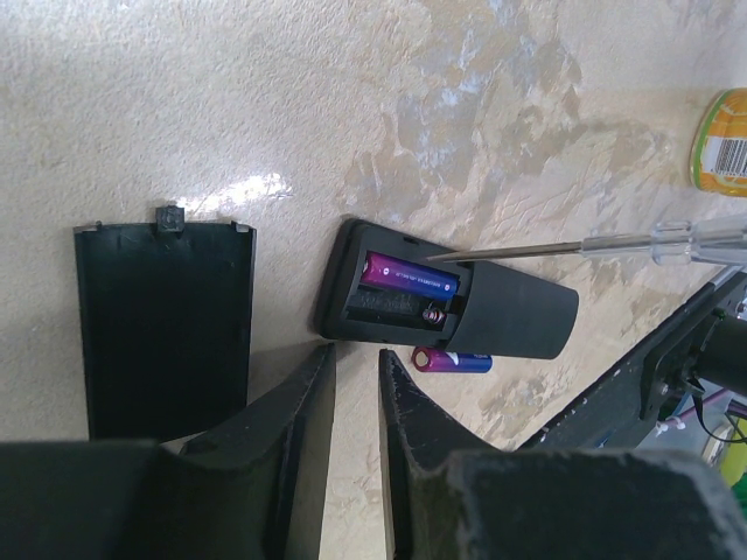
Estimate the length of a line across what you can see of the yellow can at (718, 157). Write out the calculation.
Actual size: about 5.7 cm
Edges: (718, 97), (718, 191)
Size in the image = 191 - 97 = 94 px
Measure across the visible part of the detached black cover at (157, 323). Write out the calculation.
Actual size: about 3.8 cm
Edges: (82, 329), (250, 317)
Size in the image = sqrt((250 - 82)^2 + (329 - 317)^2) = 168 px
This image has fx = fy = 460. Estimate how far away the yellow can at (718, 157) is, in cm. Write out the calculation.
Depth = focal length * actual size / size in the image = 460 * 5.7 / 94 = 27.9 cm
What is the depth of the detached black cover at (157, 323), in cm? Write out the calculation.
Depth = focal length * actual size / size in the image = 460 * 3.8 / 168 = 10.4 cm
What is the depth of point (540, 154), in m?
0.189
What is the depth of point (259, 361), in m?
0.136
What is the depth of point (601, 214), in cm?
24.0
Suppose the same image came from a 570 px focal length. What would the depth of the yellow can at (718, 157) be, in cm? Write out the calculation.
Depth = focal length * actual size / size in the image = 570 * 5.7 / 94 = 34.6 cm
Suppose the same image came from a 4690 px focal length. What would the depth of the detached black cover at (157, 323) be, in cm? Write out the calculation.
Depth = focal length * actual size / size in the image = 4690 * 3.8 / 168 = 106.1 cm
